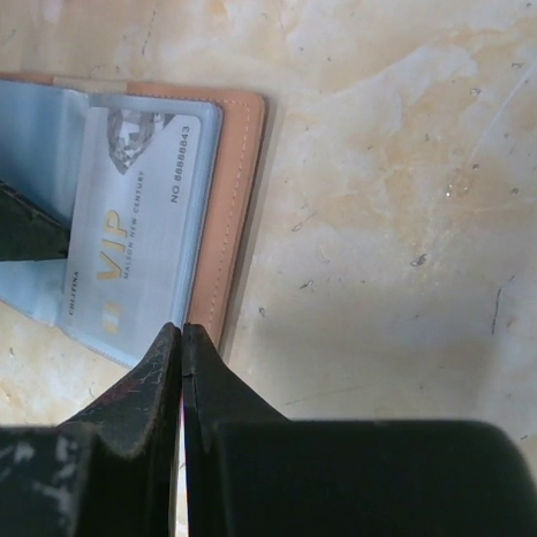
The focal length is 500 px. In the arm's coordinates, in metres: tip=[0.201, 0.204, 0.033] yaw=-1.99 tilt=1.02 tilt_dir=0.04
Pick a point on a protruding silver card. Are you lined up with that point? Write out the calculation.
Protruding silver card: pixel (136, 226)
Where the gripper would land if lowered straight down: (227, 325)
Offset right in the picture ≈ -0.028 m
Offset up in the picture ≈ 0.034 m
Picture right, in the arm's axes = (cos(yaw), sin(yaw)) = (cos(-1.99), sin(-1.99)) = (-0.407, -0.913)
Picture up, in the arm's axes = (-sin(yaw), cos(yaw)) = (0.913, -0.407)
Move = offset right × picture right + offset up × picture up = -0.028 × (-0.407, -0.913) + 0.034 × (0.913, -0.407) = (0.042, 0.012) m
Goal = tip + move = (0.201, 0.204) + (0.042, 0.012) = (0.243, 0.216) m
Distance to move = √(0.042² + 0.012²) = 0.044 m
Lined up (within 0.02 m)? 0.044 ≥ 0.02, so no
